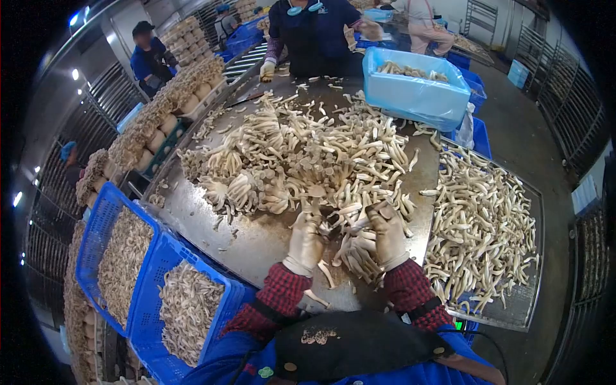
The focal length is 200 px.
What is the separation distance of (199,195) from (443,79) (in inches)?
47.15

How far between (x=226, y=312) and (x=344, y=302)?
33.9 cm

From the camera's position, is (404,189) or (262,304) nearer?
(262,304)

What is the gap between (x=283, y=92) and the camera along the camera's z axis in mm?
1042

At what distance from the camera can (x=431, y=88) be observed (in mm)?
534

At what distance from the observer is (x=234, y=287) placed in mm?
491

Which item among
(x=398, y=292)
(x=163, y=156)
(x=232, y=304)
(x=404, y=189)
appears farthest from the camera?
(x=163, y=156)

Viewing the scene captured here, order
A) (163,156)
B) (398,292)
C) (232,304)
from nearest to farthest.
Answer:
(398,292) → (232,304) → (163,156)

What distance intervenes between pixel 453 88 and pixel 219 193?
37.84 inches

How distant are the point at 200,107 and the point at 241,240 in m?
1.03

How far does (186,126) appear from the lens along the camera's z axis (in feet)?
3.31

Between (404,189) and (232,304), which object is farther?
(404,189)

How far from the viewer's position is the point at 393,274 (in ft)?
1.14

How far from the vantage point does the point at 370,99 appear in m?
0.67

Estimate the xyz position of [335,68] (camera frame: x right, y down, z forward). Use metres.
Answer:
(0.126, -0.863, 1.070)

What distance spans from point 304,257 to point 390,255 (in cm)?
16.8

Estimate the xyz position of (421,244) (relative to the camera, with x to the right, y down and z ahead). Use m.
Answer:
(0.329, 0.132, 0.543)

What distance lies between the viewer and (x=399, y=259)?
1.164ft

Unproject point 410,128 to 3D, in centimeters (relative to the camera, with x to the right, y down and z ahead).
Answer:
(42.1, -32.5, 76.3)

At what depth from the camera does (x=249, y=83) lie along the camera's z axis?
1223mm

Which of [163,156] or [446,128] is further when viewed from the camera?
[163,156]

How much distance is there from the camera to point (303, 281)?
1.202 ft

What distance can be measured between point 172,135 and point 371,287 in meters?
1.34
